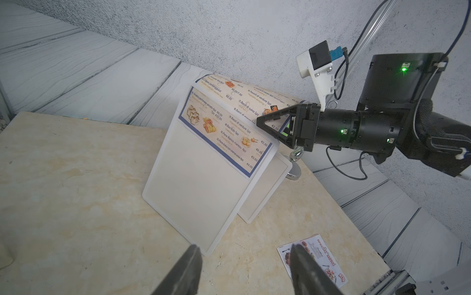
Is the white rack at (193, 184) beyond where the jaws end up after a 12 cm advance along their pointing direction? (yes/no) yes
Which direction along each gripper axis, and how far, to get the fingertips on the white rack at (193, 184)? left 10.5 cm; down 12.7 cm; forward 23.4 cm
